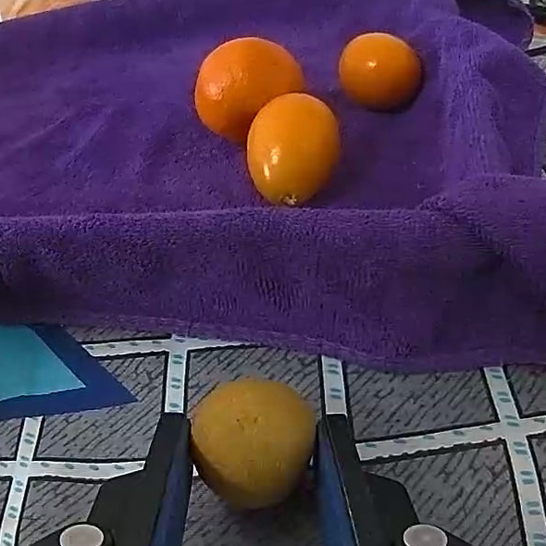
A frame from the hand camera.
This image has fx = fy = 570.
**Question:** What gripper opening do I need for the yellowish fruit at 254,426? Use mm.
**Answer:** I'd put it at 24 mm.

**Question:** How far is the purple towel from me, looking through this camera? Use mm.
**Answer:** It's 223 mm away.

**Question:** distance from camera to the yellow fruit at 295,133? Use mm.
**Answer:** Roughly 179 mm.

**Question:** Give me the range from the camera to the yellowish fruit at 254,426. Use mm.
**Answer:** That's 109 mm.

